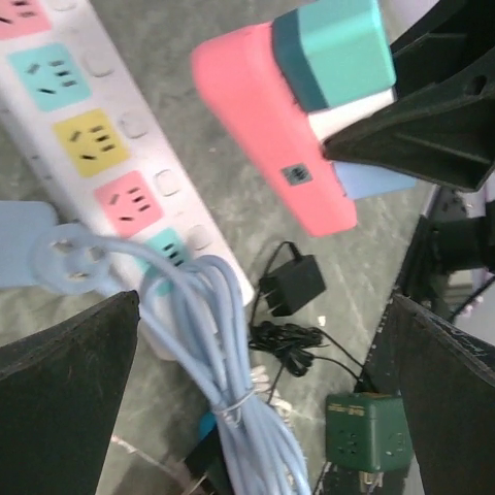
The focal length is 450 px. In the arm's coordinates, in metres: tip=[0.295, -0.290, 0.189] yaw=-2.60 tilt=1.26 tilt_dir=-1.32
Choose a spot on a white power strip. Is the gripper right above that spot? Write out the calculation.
White power strip: at (35, 46)
Going straight down, the gripper lands at: (85, 331)
Gap right in the image ≈ -0.060 m
Gap up in the image ≈ 0.154 m
Image right, in the arm's axes = (cos(yaw), sin(yaw)) = (cos(-2.60), sin(-2.60)) = (-0.857, -0.516)
Image up, in the arm's axes = (-sin(yaw), cos(yaw)) = (0.516, -0.857)
Move = gap right × image right + gap up × image up = -0.060 × (-0.857, -0.516) + 0.154 × (0.516, -0.857) = (0.131, -0.101) m
Goal = tip + move = (0.295, -0.290) + (0.131, -0.101) = (0.426, -0.391) m
Distance to move = √(0.131² + (-0.101)²) = 0.165 m
Lined up (within 0.02 m)? 0.165 ≥ 0.02, so no
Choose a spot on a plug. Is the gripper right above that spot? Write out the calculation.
Plug: at (293, 284)
Going straight down, the gripper lands at: (85, 331)
Gap right in the image ≈ 0.150 m
Gap up in the image ≈ 0.048 m
Image right, in the arm's axes = (cos(yaw), sin(yaw)) = (cos(-2.60), sin(-2.60)) = (-0.857, -0.516)
Image up, in the arm's axes = (-sin(yaw), cos(yaw)) = (0.516, -0.857)
Move = gap right × image right + gap up × image up = 0.150 × (-0.857, -0.516) + 0.048 × (0.516, -0.857) = (-0.104, -0.119) m
Goal = tip + move = (0.295, -0.290) + (-0.104, -0.119) = (0.191, -0.409) m
Distance to move = √((-0.104)² + (-0.119)²) = 0.158 m
Lined up (within 0.02 m)? 0.158 ≥ 0.02, so no
